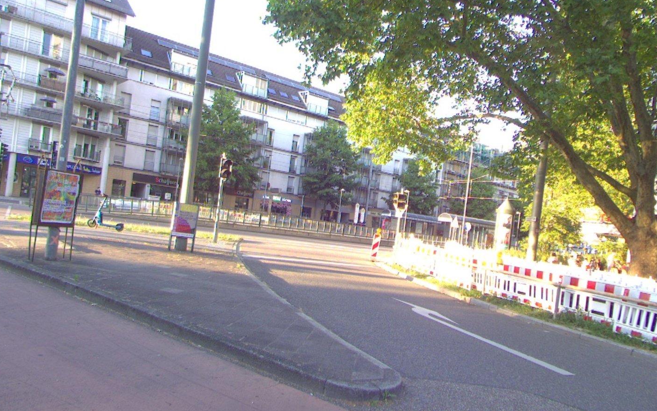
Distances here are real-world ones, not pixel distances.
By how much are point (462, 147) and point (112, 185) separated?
40.9 meters

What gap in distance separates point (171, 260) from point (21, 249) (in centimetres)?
290

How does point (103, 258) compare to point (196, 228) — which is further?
point (196, 228)

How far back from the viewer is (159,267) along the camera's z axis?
9.31 m

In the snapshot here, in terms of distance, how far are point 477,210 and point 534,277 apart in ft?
215

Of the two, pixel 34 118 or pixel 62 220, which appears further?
pixel 34 118

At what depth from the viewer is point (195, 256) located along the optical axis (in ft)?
39.6

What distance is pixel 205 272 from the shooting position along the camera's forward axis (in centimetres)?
950

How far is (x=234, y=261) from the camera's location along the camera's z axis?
490 inches

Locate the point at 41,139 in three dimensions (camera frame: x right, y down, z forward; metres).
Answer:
(-26.68, -5.83, 44.08)

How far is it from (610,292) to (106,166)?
1867 inches

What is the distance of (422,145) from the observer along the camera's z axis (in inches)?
951

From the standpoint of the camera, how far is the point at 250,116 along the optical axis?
5948 centimetres

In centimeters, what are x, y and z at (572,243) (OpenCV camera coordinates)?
(1566, 232, 2881)

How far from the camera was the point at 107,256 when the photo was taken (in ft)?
32.3

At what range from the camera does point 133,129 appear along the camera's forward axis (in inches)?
2048

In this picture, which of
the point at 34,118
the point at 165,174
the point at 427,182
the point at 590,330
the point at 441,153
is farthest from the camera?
the point at 427,182

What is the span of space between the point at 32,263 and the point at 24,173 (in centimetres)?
5537

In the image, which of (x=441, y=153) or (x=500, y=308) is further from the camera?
(x=441, y=153)

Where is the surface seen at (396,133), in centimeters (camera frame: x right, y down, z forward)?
(301, -304, 2046)

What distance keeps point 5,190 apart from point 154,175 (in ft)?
45.5

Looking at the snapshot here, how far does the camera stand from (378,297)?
33.4ft

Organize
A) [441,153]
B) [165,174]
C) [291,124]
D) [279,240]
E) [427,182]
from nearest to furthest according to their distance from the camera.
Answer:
1. [441,153]
2. [279,240]
3. [165,174]
4. [291,124]
5. [427,182]
